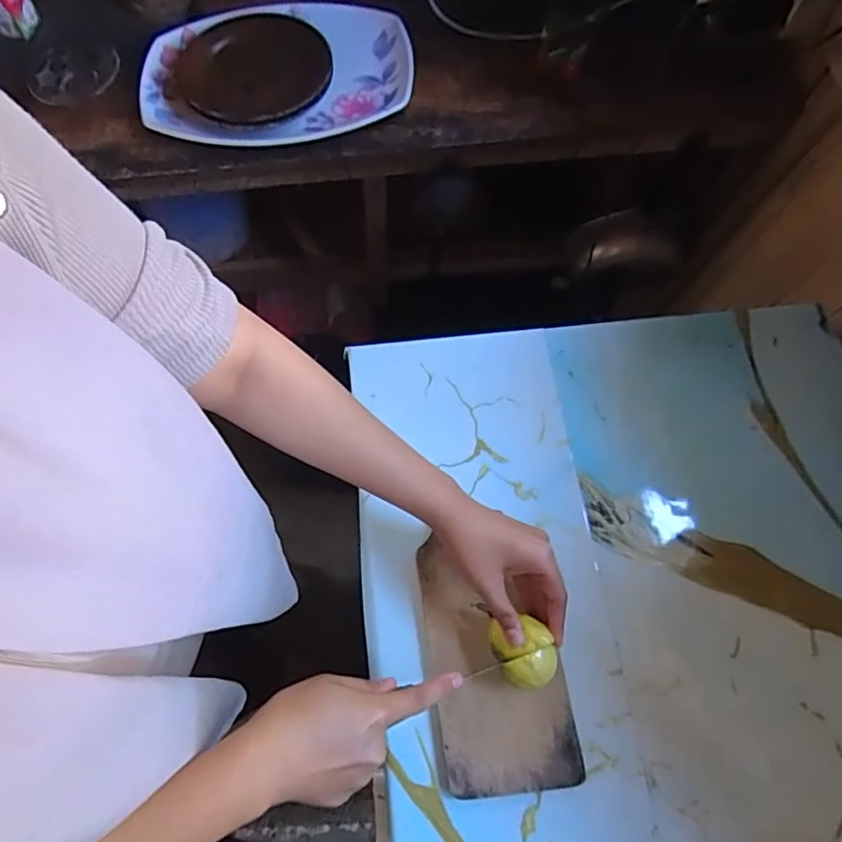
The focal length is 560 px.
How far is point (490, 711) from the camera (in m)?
0.48
